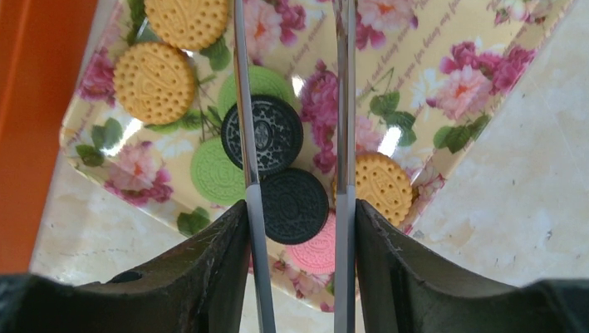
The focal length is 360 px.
How much distance separates the camera from the tray near (476, 47)?
roughly 8.0 in

How far off is the black cookies near (262, 134) from whoever took this picture?
roughly 7.9 in

How far from the black cookies near (262, 134) is the point at (293, 105)?
roughly 1.2 in

